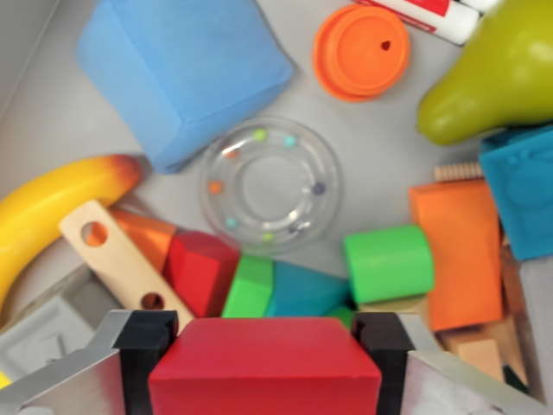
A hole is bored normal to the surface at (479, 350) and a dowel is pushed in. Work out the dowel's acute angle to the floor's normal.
About 25°.
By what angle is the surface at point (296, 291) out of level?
About 90°.
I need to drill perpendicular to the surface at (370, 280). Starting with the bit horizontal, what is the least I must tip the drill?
About 88°.
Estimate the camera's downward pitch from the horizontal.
About 73°.
